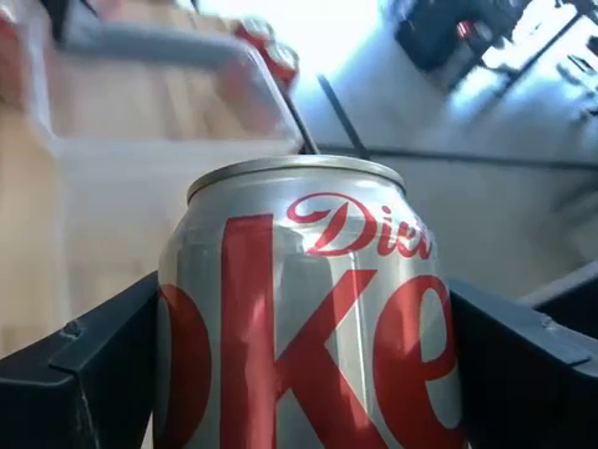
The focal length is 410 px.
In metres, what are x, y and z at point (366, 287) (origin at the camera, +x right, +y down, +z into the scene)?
(0.012, 0.011, 0.075)

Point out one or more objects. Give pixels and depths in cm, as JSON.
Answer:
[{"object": "silver Diet Coke can", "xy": [305, 312], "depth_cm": 7.2}]

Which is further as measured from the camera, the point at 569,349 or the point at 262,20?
the point at 262,20

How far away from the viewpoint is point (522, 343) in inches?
2.79

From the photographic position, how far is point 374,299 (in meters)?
0.075

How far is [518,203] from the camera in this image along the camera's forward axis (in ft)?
8.426

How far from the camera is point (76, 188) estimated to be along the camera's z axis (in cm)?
45.3

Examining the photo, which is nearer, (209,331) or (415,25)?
(209,331)

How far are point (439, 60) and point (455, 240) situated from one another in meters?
1.632

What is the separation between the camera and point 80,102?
52.7 cm

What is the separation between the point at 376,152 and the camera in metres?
2.269

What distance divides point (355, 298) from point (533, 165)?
10.969 ft

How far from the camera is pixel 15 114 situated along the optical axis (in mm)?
473

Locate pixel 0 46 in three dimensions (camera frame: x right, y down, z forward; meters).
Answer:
(-0.326, -0.194, 0.413)

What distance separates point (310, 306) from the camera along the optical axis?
0.072 metres

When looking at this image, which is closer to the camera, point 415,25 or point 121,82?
point 121,82

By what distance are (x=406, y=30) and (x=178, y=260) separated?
11.467 ft

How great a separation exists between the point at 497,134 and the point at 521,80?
108.7 cm
